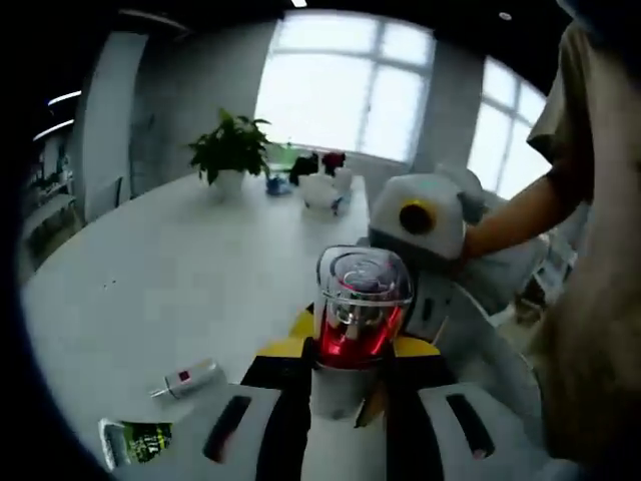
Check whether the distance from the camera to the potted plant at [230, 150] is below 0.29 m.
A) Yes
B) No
B) No
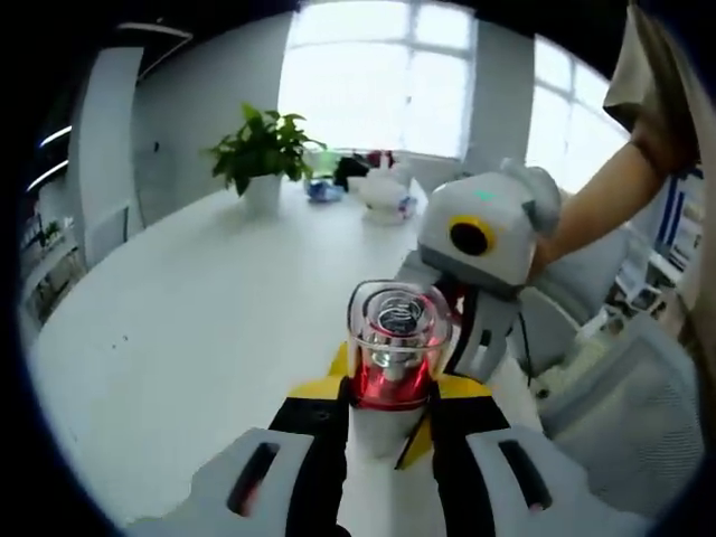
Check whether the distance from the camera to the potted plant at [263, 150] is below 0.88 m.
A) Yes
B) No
A) Yes
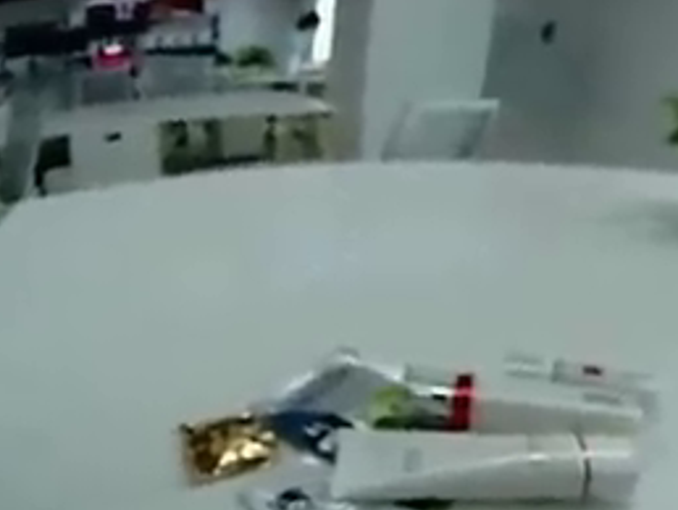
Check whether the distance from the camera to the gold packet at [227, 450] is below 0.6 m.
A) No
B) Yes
B) Yes
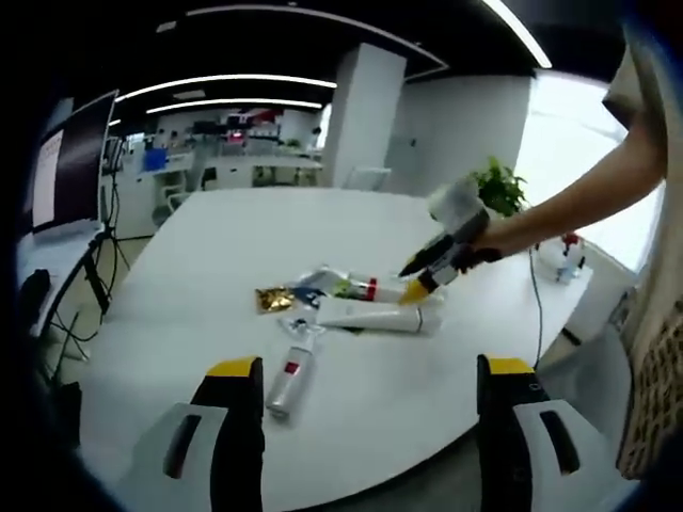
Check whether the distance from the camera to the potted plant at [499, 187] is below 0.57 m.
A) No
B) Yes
A) No
